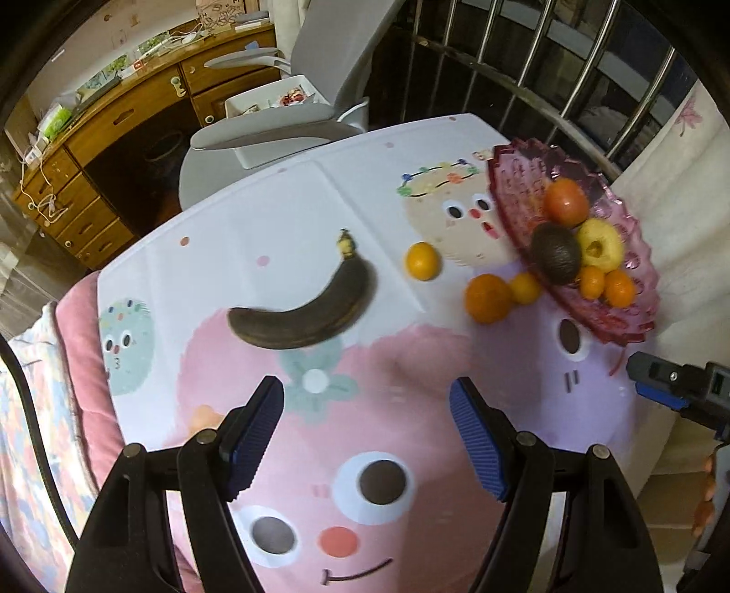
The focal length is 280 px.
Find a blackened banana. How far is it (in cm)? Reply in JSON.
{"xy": [310, 324], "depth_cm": 22.1}
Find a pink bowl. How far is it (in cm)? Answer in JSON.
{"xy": [520, 167], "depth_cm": 28.0}
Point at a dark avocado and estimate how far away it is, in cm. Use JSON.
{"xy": [553, 246], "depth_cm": 21.2}
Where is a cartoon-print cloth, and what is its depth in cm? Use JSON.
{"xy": [366, 497], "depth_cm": 19.7}
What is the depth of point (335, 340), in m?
0.244
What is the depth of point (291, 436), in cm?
21.3
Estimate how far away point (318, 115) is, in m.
0.363
